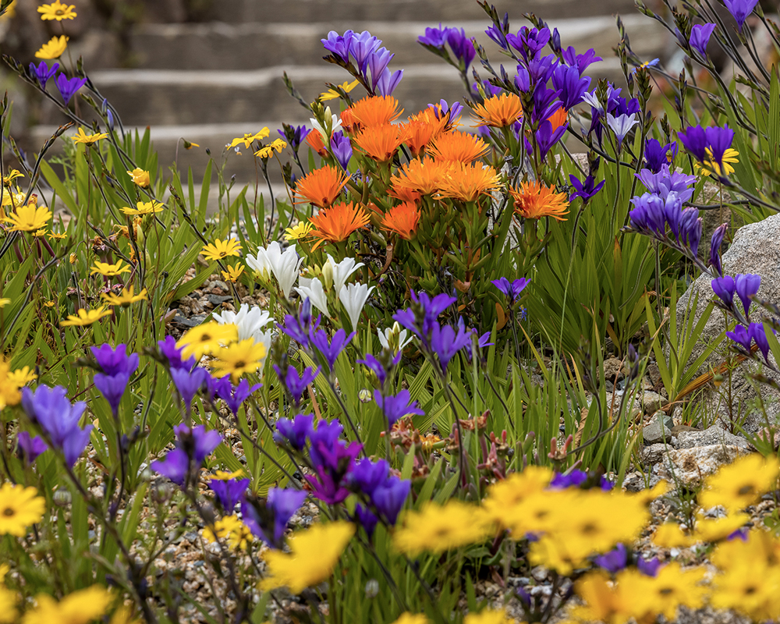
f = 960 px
- Which is farther from the spot the photo was taken from, the orange flower at <469, 181> or the yellow flower at <307, 557>? Tell me briefly.
- The orange flower, by depth.
- From the camera's point of view, which is nearer: the gray rock at <710, 438> or the purple flower at <58, 419>? Tell me briefly.
- Closer: the purple flower
- Quick question, how long is the orange flower at <469, 181> in inches? Tell me briefly.
- That's around 2.1 inches.
- Please tell me how long the yellow flower at <307, 557> is. I need it in inches. Tell me briefly.
- 2.5 inches end to end.
